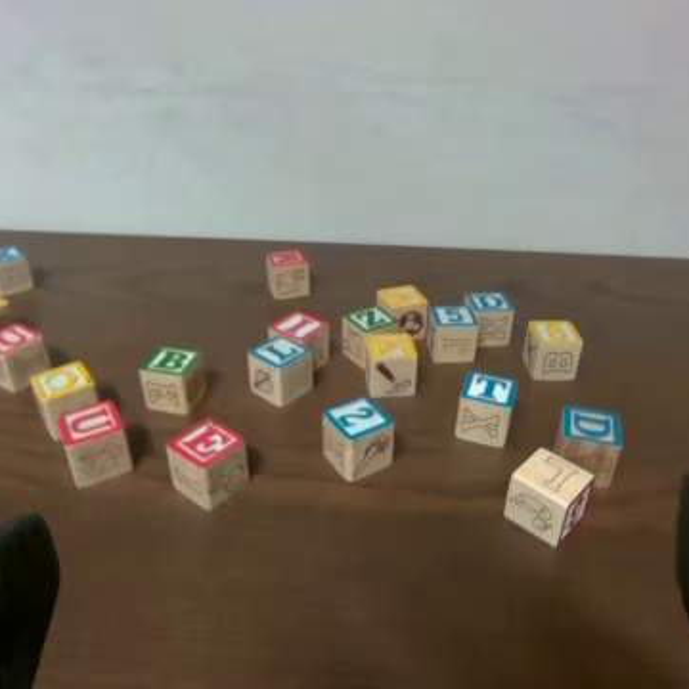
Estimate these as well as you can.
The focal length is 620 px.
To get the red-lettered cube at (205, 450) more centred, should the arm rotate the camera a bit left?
Yes

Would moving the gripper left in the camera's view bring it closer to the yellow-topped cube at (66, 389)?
Yes

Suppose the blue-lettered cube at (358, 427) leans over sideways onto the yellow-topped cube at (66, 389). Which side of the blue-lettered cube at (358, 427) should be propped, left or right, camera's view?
Left

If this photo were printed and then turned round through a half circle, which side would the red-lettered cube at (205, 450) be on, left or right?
Right

